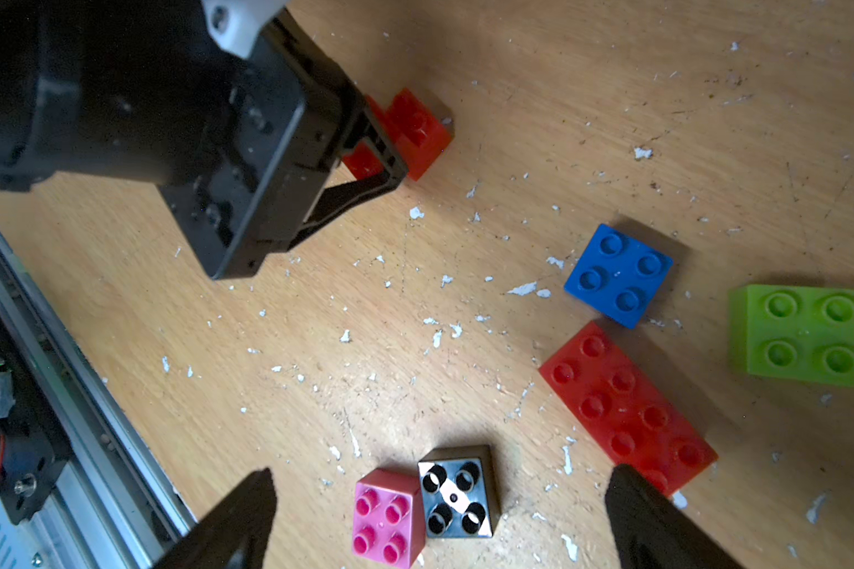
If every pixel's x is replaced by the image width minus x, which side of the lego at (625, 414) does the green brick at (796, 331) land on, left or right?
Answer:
left
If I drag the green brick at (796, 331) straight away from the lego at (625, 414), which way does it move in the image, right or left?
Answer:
right
